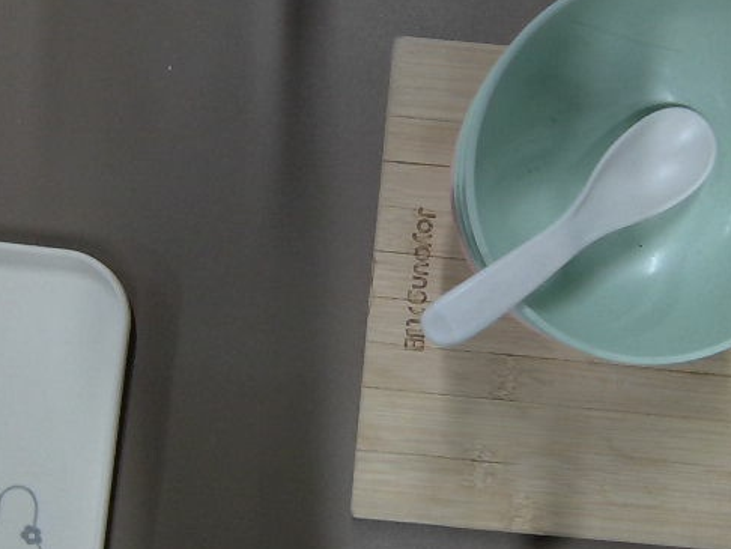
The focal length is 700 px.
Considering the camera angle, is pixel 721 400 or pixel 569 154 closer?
pixel 569 154

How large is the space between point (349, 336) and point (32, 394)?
0.16 meters

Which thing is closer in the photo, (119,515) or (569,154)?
(569,154)

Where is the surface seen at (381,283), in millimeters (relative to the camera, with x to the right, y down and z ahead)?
(8, 5, 348)

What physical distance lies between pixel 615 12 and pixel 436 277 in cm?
14.8

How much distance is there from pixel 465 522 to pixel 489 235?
156 mm

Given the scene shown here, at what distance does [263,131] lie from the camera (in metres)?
0.36

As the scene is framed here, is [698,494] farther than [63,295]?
No

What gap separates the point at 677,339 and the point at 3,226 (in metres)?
0.33

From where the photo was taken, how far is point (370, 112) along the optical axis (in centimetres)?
35.8

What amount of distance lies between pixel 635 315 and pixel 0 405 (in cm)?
31.1

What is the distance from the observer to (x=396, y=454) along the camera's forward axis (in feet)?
1.13

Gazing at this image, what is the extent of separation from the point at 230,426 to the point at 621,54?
25.1cm

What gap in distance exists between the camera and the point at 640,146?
277 mm

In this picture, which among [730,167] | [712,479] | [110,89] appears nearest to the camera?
[730,167]

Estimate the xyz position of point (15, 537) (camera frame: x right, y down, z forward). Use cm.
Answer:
(-17.6, 13.3, 36.0)

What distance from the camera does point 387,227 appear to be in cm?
34.8

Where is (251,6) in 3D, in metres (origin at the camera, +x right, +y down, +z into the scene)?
(-0.058, -0.138, 0.363)

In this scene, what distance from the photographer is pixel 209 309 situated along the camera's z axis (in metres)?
0.36

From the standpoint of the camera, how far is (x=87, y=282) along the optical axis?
36.2 centimetres

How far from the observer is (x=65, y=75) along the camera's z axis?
367mm

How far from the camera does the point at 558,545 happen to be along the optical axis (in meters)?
0.35

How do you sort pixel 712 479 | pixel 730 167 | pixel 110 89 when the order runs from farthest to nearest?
pixel 110 89, pixel 712 479, pixel 730 167
